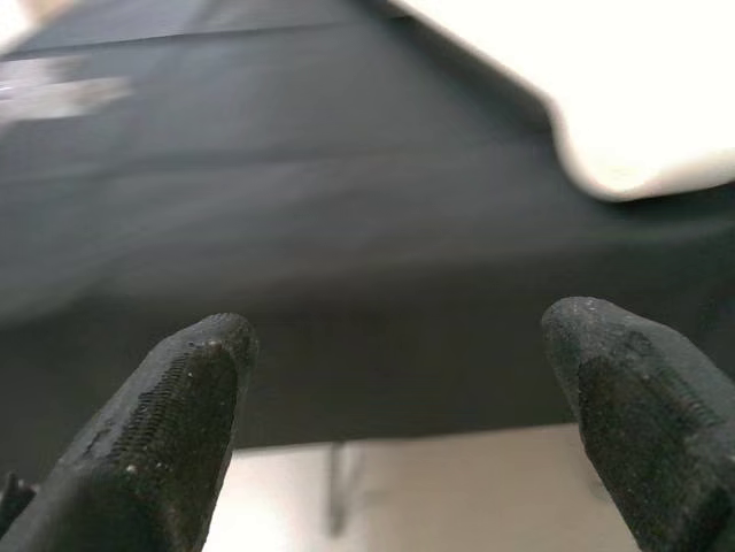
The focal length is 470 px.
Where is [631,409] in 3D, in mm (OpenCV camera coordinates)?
(40, 21, 70)

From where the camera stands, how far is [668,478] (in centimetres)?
6.3

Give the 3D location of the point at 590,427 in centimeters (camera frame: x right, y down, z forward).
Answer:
(3.9, 2.7, 8.1)

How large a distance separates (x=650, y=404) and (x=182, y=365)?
71mm

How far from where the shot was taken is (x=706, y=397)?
0.061 metres

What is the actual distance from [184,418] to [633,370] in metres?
0.068

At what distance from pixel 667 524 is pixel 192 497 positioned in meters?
0.067

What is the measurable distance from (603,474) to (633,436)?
0.042 ft

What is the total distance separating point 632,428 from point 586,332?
19 millimetres

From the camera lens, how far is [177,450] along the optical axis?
2.59 inches

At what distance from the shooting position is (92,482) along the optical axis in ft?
0.183

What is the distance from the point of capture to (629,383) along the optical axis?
7.0 cm

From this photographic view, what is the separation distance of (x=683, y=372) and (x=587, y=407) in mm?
19

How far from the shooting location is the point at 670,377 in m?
0.066

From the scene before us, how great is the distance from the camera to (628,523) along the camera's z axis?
70 millimetres

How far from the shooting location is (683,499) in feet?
0.199

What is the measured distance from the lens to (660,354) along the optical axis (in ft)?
0.230

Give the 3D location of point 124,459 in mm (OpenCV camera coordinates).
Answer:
(-31, 24, 59)
